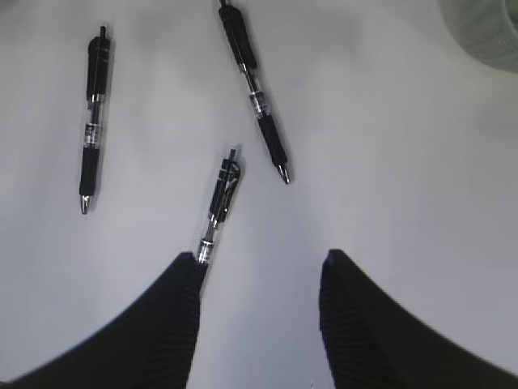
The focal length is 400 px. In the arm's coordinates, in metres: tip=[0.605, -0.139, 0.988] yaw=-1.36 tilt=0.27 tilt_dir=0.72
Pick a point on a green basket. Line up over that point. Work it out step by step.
Green basket: at (482, 24)
Going straight down, the gripper lands at: (284, 167)
Error right in the picture ≈ 0.115 m
Error up in the picture ≈ 0.092 m
Picture right, in the arm's axes = (cos(yaw), sin(yaw)) = (cos(-1.36), sin(-1.36)) = (0.209, -0.978)
Picture up, in the arm's axes = (-sin(yaw), cos(yaw)) = (0.978, 0.209)
Move = error right · picture right + error up · picture up = 0.115 · (0.209, -0.978) + 0.092 · (0.978, 0.209) = (0.114, -0.093) m
Target = tip + move = (0.605, -0.139) + (0.114, -0.093) = (0.719, -0.232) m
Length of the move = √(0.114² + (-0.093)²) = 0.147 m
Lined up before moving (within 0.02 m)? 0.147 ≥ 0.02, so no
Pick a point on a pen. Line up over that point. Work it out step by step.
Pen: at (99, 44)
Going straight down, the gripper lands at: (284, 167)
Error right in the picture ≈ -0.143 m
Error up in the picture ≈ 0.090 m
Picture right, in the arm's axes = (cos(yaw), sin(yaw)) = (cos(-1.36), sin(-1.36)) = (0.209, -0.978)
Picture up, in the arm's axes = (-sin(yaw), cos(yaw)) = (0.978, 0.209)
Move = error right · picture right + error up · picture up = -0.143 · (0.209, -0.978) + 0.090 · (0.978, 0.209) = (0.058, 0.159) m
Target = tip + move = (0.605, -0.139) + (0.058, 0.159) = (0.663, 0.020) m
Length of the move = √(0.058² + 0.159²) = 0.169 m
Lined up before moving (within 0.02 m)? 0.169 ≥ 0.02, so no
